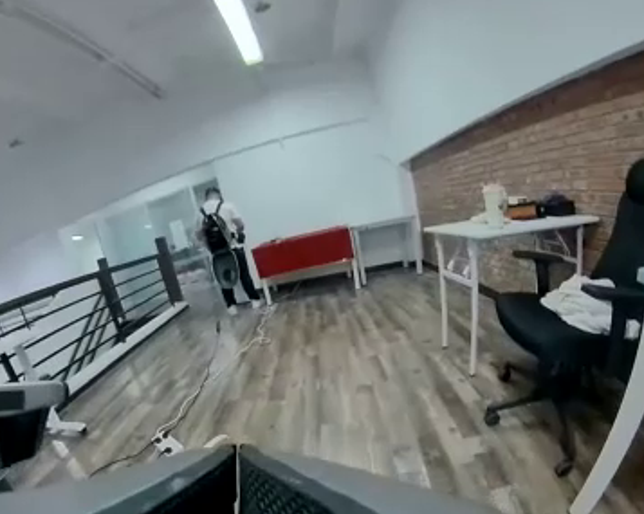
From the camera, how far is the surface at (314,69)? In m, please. 3.68 meters.
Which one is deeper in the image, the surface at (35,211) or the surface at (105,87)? The surface at (35,211).
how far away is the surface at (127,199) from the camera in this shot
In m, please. 3.77 meters.
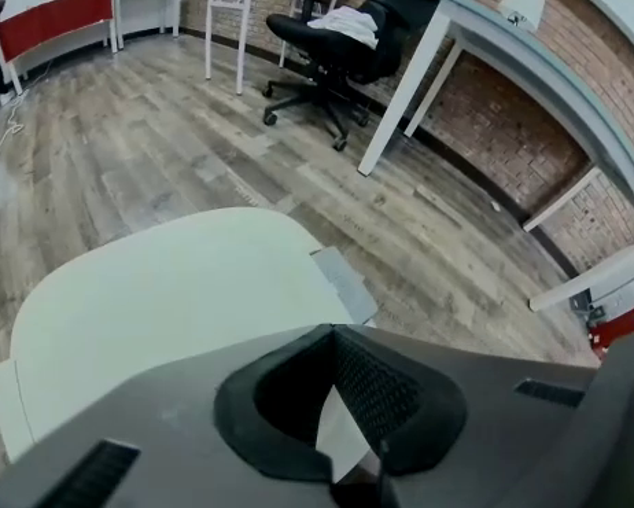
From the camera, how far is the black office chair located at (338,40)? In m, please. 0.51 meters.
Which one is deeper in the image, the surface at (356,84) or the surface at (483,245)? The surface at (356,84).
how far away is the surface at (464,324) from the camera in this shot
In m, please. 0.64 meters.
